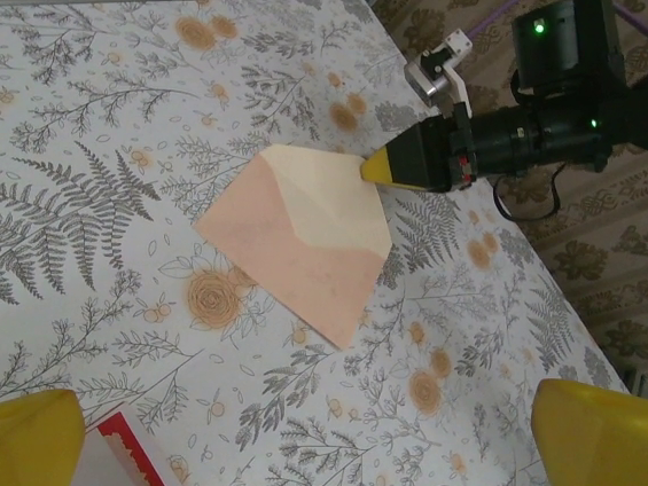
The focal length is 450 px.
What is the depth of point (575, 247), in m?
0.660
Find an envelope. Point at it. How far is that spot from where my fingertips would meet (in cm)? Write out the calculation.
Where the fingertips would meet: pixel (303, 407), depth ≈ 9.4 cm
Envelope: pixel (299, 222), depth ≈ 40.8 cm
Forward = object depth - fingertip depth = 40.8 - 9.4 = 31.4 cm
Right of the fingertips ≈ 0.2 cm
Down from the fingertips ≈ -5.3 cm
Total distance = √(forward² + right² + down²) = √(31.4² + 0.2² + (-5.3)²) = 31.8 cm
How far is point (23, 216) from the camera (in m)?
0.281
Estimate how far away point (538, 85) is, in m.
0.363
